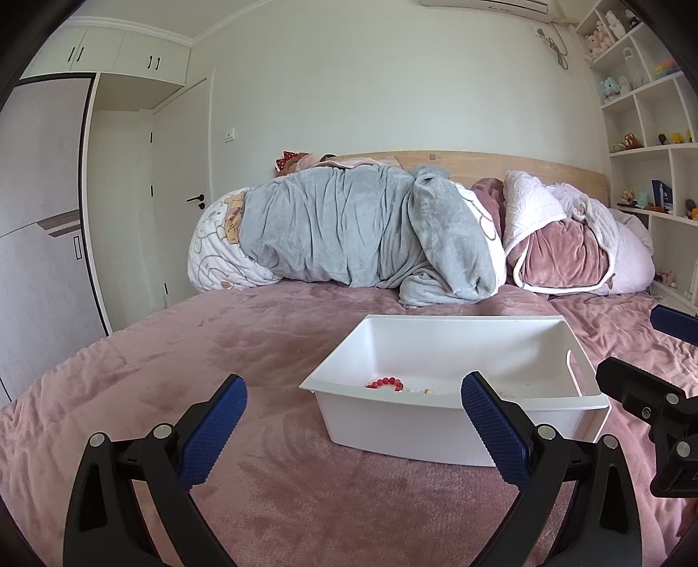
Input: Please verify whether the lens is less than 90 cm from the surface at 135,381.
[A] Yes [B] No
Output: A
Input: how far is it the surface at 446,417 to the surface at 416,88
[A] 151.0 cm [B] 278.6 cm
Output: A
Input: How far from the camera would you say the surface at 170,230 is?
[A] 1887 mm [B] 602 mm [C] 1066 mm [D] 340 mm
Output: A
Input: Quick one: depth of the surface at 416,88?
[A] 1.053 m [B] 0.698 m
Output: A
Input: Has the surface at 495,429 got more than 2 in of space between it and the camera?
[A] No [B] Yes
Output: B
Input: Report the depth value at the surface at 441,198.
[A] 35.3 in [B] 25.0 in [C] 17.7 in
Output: B
